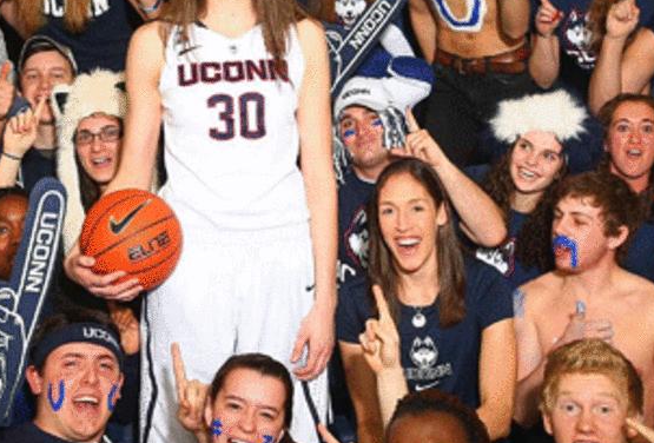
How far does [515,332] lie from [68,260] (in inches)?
49.1

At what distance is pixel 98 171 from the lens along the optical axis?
5339 mm

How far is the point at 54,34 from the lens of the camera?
6.17 meters

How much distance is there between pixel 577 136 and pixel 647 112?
1.15 feet

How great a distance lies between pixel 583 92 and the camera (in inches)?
247

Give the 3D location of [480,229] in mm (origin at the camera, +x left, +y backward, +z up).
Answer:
(-439, -5304, -22)

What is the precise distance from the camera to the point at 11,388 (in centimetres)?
428

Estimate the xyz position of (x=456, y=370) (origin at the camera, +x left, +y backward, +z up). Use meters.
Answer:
(-0.34, -4.82, -0.39)

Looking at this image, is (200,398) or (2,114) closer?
(200,398)

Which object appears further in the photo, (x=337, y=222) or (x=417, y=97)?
(x=417, y=97)

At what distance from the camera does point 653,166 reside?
18.4 ft

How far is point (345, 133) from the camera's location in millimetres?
5481

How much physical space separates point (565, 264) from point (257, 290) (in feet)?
3.35

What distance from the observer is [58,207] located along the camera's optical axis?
4.39 m

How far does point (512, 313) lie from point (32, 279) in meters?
1.33

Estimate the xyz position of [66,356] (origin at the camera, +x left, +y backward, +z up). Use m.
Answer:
(0.62, -4.39, -0.32)

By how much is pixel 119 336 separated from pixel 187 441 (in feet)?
1.54

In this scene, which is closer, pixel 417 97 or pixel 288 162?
pixel 288 162

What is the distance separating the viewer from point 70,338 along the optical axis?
4408 millimetres

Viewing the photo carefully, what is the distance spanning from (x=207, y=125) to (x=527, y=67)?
2107 millimetres

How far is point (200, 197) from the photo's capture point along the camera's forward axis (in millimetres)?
4530
